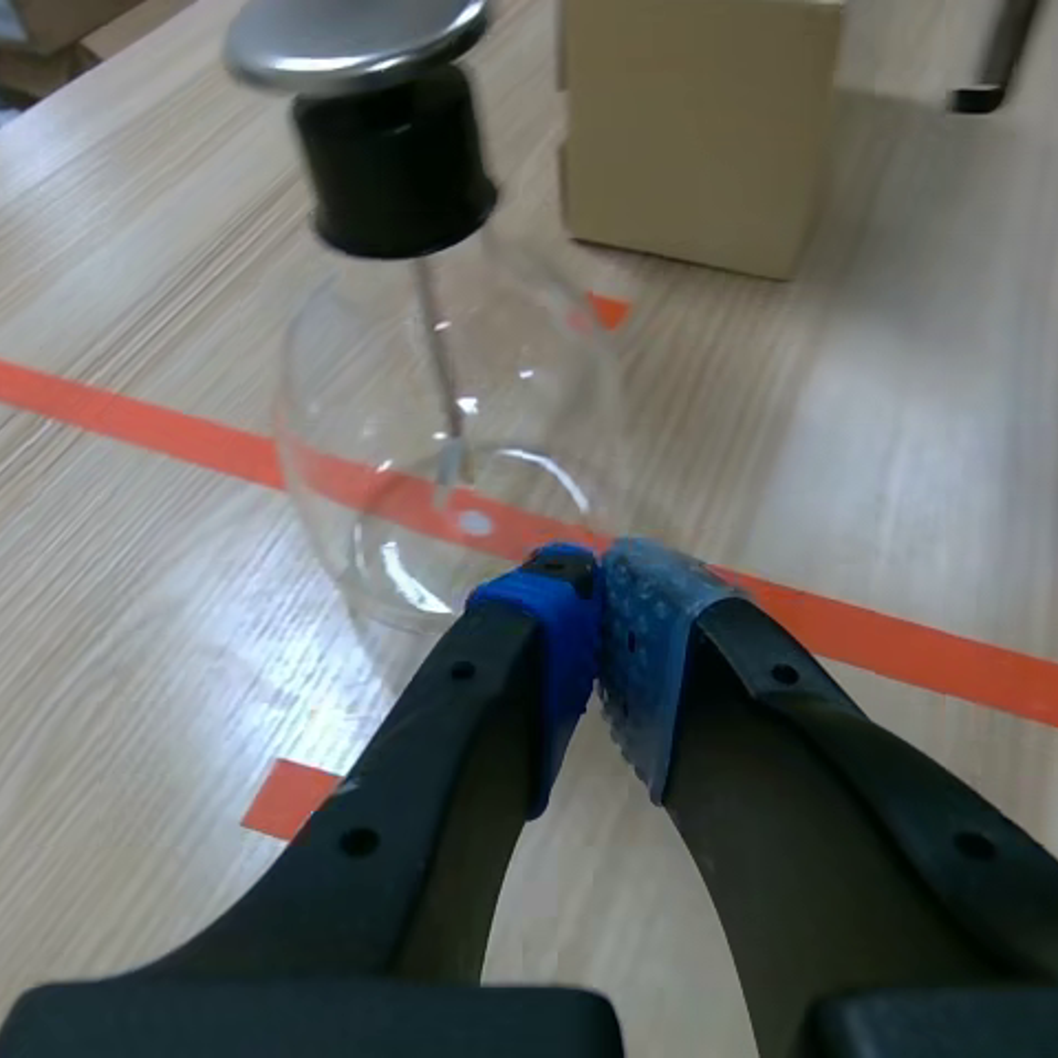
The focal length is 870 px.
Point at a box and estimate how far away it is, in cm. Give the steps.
Position in the image: (702, 100)
Edges: (567, 139), (827, 139)
Apparent span = 827 - 567 = 260 px
True span ≈ 9.9 cm
Distance from the camera = focal length · true span / apparent span = 870 · 9.9 / 260 = 33.1 cm
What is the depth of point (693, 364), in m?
0.32
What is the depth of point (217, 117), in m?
0.48
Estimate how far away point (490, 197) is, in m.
0.18
